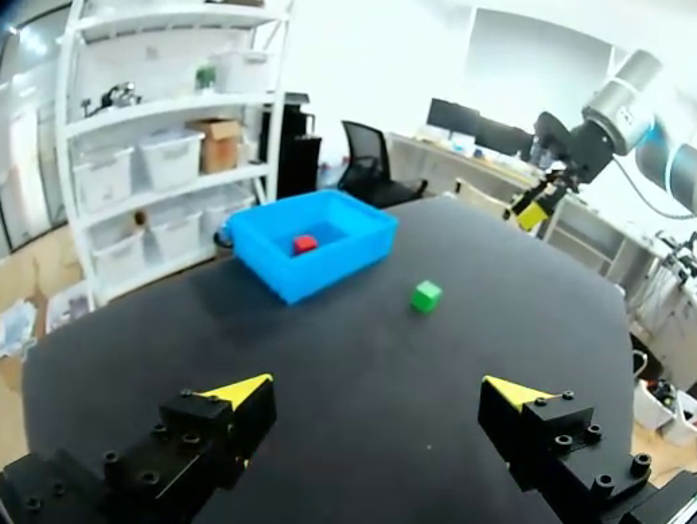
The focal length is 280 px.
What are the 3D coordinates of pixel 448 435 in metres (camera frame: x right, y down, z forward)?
(0.096, 0.173, 0.231)

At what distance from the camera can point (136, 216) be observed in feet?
3.385

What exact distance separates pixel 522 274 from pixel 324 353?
1.569ft

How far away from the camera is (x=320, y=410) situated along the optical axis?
0.245 metres

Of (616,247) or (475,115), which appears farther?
(475,115)

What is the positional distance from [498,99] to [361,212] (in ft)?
11.182

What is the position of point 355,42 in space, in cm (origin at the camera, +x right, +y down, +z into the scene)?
(0.7, -188.0, 190.0)

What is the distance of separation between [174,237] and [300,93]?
1229 millimetres

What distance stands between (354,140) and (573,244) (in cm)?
238.4

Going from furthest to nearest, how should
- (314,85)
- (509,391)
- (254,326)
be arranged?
(314,85)
(254,326)
(509,391)

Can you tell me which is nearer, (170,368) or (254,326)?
(170,368)

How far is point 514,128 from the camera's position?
2.372 metres

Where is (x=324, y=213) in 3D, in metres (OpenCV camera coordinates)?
(-0.048, -0.097, 0.565)

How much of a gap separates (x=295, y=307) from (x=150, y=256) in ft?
4.331

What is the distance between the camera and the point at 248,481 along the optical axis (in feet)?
0.565

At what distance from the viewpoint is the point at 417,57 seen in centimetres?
242.6

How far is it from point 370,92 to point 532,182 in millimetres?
1679

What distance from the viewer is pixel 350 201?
1.725ft

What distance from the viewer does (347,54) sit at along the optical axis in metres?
1.921

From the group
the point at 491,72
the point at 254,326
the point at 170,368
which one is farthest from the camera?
the point at 491,72

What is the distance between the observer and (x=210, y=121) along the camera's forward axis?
1.279 m

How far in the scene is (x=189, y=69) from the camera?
1.114 meters

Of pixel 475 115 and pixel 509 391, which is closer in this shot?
pixel 509 391
